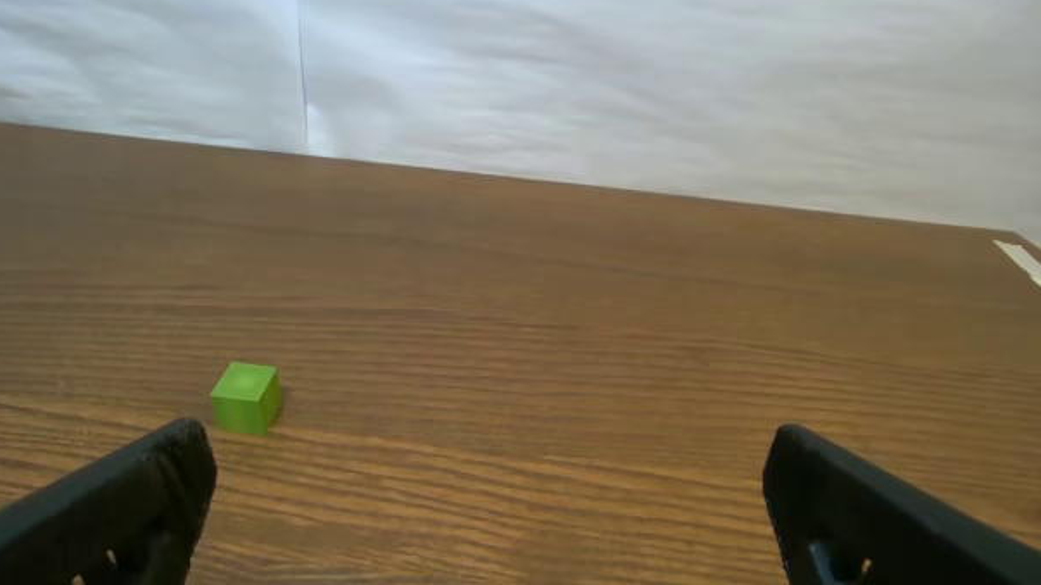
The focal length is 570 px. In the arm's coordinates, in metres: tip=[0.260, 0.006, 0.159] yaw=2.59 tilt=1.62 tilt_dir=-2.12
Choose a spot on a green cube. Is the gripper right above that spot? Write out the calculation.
Green cube: pixel (247, 397)
Where the gripper would land: below the picture
Offset right in the picture: about -0.124 m
Offset up in the picture: about 0.141 m
Picture right, in the arm's axes = (cos(yaw), sin(yaw)) = (cos(2.59), sin(2.59)) = (-0.852, 0.524)
Picture up, in the arm's axes = (-sin(yaw), cos(yaw)) = (-0.524, -0.852)
Move = offset right * picture right + offset up * picture up = -0.124 * (-0.852, 0.524) + 0.141 * (-0.524, -0.852) = (0.032, -0.185) m
Goal = tip + move = (0.260, 0.006) + (0.032, -0.185) = (0.292, -0.179) m
Length of the move = sqrt(0.032^2 + (-0.185)^2) = 0.188 m
Lined up (within 0.02 m)? 0.188 >= 0.02, so no
